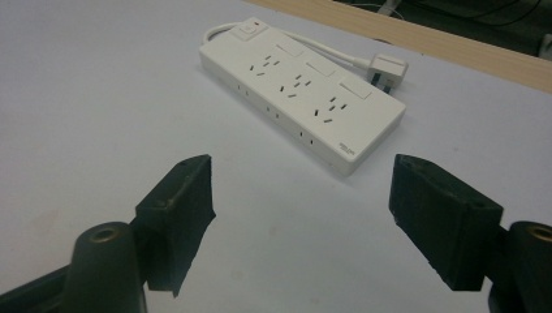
### So how far away from us is pixel 471,74 in this picture? Answer in centimeters. Leave out the unit.
31.1

### How far is the power strip near 300,91 located from pixel 263,294? Answer in centimeters. Leave out the unit. It may not be in the frame, in which case answer "NOT_FOUND".
17.7

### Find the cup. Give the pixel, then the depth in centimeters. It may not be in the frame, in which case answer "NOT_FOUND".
NOT_FOUND

### how much deeper in the frame is pixel 74,104 than pixel 233,198
Answer in centimeters. Leave out the unit.
6.5

